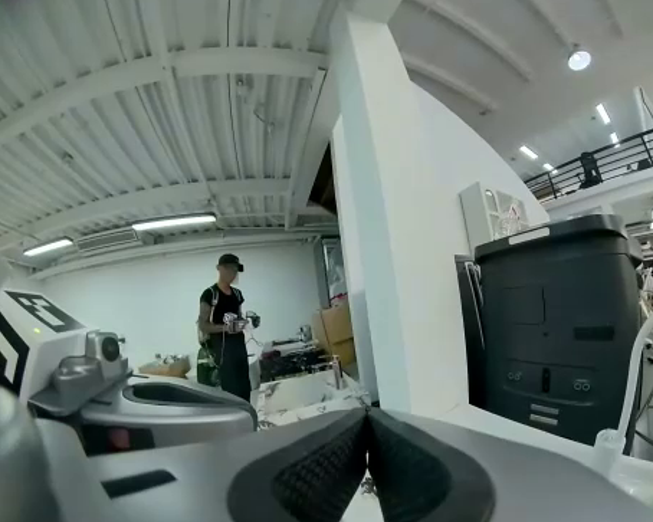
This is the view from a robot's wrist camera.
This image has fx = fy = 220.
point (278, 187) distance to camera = 284 cm
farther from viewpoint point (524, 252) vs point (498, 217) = Point (498, 217)
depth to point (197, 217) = 274 cm
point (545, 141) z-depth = 352 cm
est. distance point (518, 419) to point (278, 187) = 310 cm
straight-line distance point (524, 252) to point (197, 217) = 323 cm
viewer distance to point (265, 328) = 331 cm
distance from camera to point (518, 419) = 44 cm
